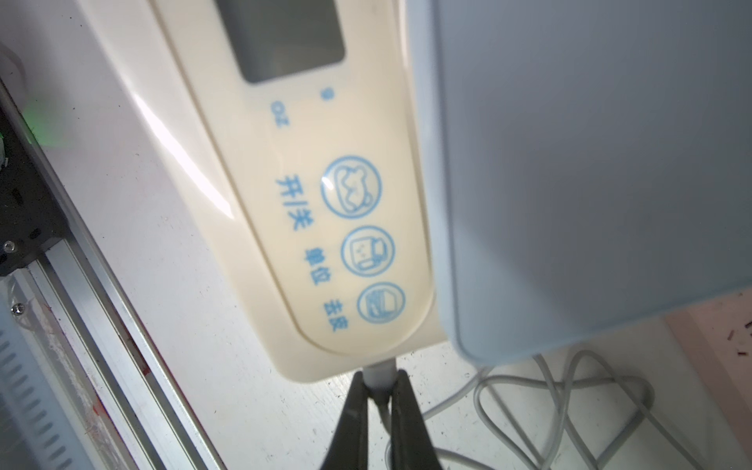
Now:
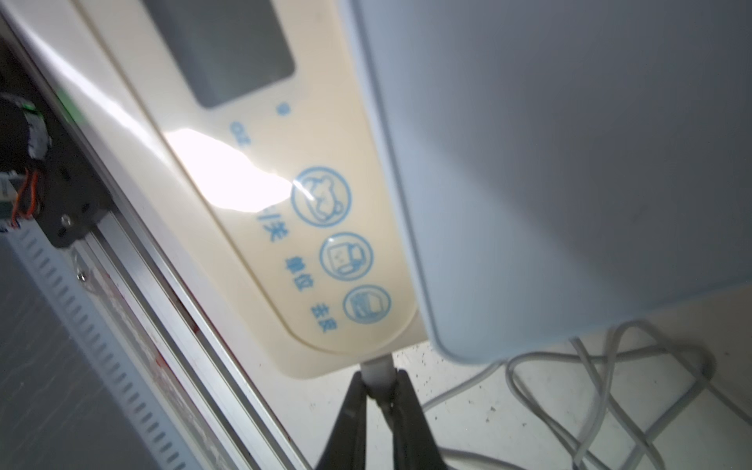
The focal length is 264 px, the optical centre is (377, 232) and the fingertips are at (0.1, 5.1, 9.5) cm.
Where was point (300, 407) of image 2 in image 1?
[256, 460]
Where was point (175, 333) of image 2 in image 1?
[121, 375]
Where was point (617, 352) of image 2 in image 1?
[573, 379]
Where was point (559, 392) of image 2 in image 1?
[523, 415]
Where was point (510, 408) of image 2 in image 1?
[478, 429]
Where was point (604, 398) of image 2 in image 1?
[562, 420]
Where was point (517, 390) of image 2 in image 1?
[484, 412]
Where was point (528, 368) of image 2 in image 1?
[495, 391]
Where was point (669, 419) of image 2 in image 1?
[616, 447]
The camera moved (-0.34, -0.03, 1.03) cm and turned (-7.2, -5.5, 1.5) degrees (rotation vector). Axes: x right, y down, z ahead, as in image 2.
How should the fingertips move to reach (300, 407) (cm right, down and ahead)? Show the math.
Match in image 1: (256, 460)
Lens distortion: small
Without the rotation = (256, 460) rotated by (7.2, 5.5, -1.5) degrees = (299, 403)
Disparity in y = 403 - 407 = -4 px, too small to triangulate
Depth: about 23.4 cm
Right of the camera: about -6.8 cm
Down from the camera: about 14.5 cm
From the fingertips = (right, down, depth) - fingertips = (-6.8, 14.5, 23.4) - (0.1, 5.1, 9.5) = (-6.9, 9.4, 13.9) cm
Between the fingers? no
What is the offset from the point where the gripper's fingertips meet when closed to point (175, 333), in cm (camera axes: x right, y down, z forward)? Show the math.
Match in image 1: (121, 375)
Lens distortion: small
Without the rotation = (121, 375) rotated by (7.2, 5.5, -1.5) degrees = (181, 331)
Disparity in x = 181 - 175 = 6 px, too small to triangulate
Depth: about 25.0 cm
Right of the camera: about -19.2 cm
Down from the camera: about 9.0 cm
From the fingertips = (right, down, depth) - fingertips = (-19.2, 9.0, 25.0) - (0.1, 5.1, 9.5) = (-19.3, 3.9, 15.5) cm
Between the fingers? no
